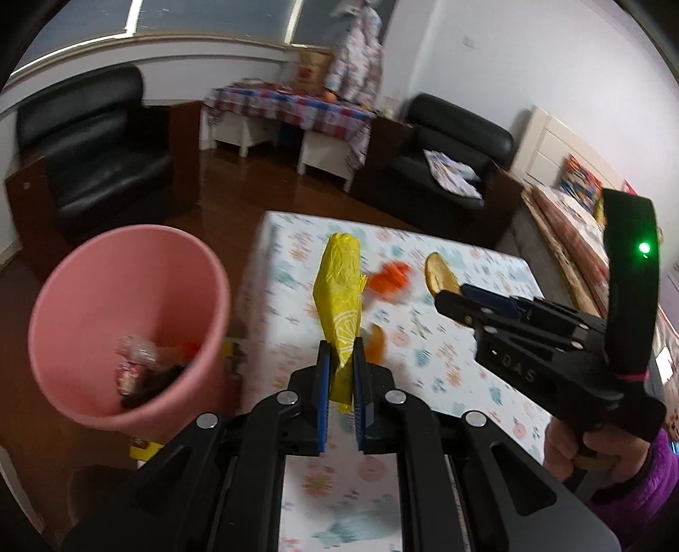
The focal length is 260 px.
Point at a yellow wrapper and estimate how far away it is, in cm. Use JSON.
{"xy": [340, 282], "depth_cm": 13.3}
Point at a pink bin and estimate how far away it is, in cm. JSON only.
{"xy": [147, 280], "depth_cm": 27.3}
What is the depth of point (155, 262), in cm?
26.3
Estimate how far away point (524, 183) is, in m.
1.470
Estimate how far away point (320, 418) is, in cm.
7.2
